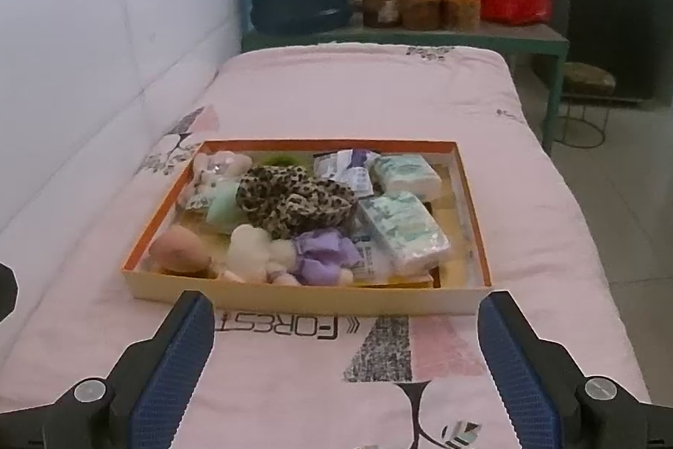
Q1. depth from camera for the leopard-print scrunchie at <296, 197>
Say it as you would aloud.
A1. fourteen inches

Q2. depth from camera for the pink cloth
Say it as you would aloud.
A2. ten inches

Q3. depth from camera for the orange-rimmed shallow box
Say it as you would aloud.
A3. thirteen inches

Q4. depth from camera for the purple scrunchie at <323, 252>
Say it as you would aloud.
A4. fourteen inches

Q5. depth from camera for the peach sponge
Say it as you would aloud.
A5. fourteen inches

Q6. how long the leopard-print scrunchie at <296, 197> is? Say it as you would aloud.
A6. four inches

